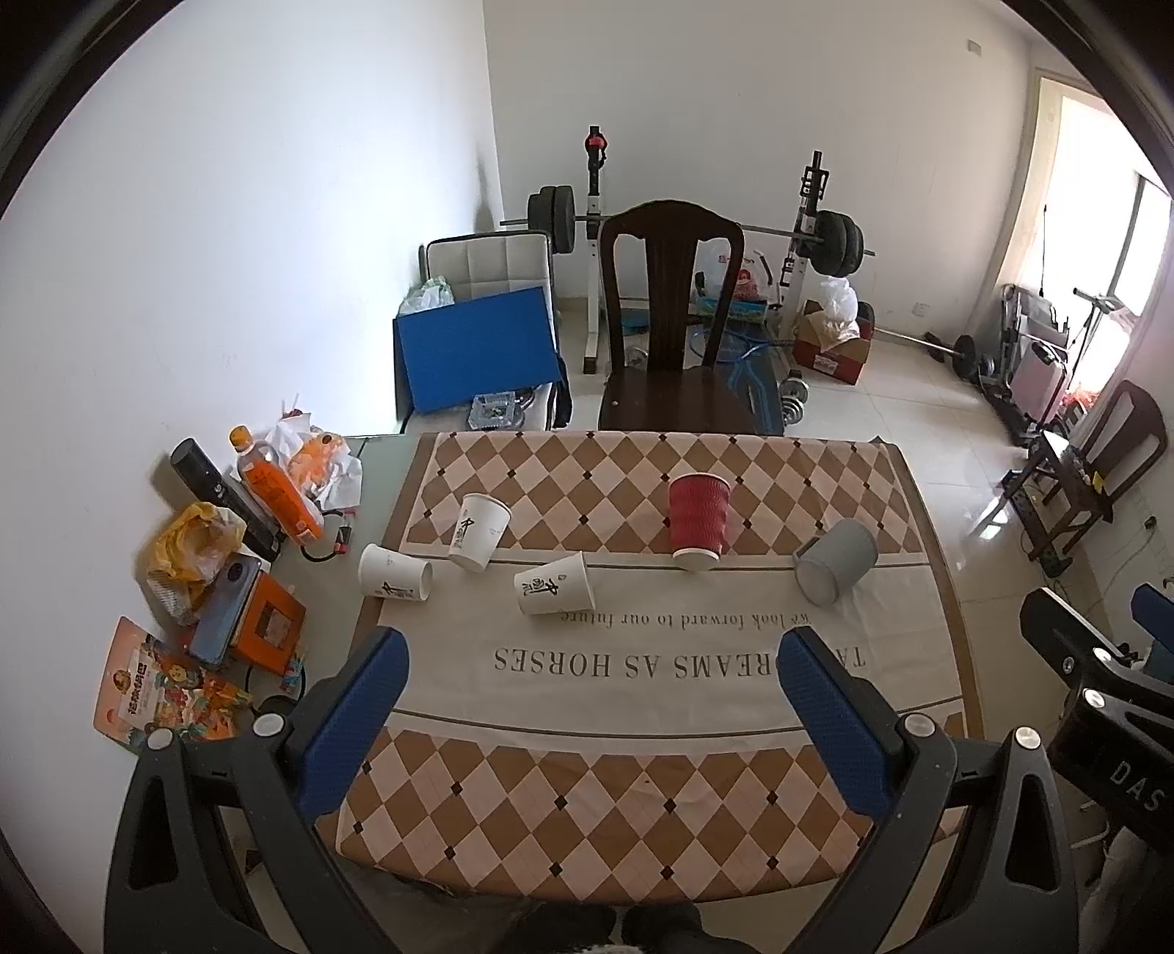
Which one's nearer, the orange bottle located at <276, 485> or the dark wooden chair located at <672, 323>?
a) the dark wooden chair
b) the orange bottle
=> b) the orange bottle
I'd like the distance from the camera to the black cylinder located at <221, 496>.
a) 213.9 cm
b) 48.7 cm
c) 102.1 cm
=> b) 48.7 cm
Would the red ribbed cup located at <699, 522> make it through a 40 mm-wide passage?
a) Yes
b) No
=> b) No
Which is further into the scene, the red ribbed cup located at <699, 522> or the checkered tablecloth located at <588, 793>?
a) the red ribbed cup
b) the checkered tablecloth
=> a) the red ribbed cup
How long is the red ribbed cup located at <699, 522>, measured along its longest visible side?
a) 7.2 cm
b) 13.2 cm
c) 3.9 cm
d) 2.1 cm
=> b) 13.2 cm
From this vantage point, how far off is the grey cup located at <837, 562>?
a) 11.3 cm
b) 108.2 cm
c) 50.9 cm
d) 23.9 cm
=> c) 50.9 cm
